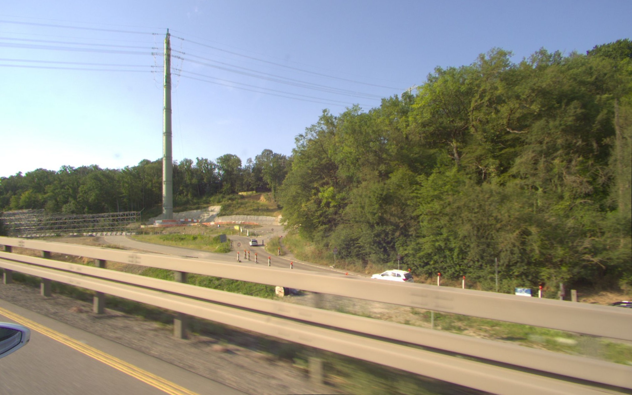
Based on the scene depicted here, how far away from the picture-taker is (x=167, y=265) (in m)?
49.3

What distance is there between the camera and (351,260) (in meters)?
44.5

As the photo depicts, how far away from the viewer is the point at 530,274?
94.4 ft

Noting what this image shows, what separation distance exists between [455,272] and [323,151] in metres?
31.9

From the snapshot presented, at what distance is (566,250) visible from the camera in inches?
1048

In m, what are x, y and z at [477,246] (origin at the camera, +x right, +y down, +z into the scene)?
(15.35, 3.89, 30.78)

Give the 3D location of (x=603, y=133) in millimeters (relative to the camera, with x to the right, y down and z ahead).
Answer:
(35839, -8452, 40328)

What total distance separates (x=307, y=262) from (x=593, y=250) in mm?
34076

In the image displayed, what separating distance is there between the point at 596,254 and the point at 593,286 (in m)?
3.08

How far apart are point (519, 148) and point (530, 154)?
10246 mm

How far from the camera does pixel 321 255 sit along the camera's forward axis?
50.8 meters

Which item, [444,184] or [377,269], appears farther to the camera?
[377,269]

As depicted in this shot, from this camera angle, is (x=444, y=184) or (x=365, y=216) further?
(x=365, y=216)

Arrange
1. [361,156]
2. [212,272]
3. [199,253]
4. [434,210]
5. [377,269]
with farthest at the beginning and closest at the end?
[199,253] → [361,156] → [212,272] → [377,269] → [434,210]

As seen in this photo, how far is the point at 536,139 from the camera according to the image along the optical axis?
37.0m

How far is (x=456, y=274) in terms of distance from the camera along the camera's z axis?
110ft

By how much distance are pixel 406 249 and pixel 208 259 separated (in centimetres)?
3267

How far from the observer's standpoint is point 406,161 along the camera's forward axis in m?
49.7

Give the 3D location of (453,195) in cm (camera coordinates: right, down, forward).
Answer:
(1387, -76, 3273)

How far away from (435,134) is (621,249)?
162 ft

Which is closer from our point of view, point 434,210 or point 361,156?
point 434,210

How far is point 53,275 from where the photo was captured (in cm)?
519

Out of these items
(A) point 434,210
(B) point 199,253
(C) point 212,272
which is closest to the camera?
(A) point 434,210
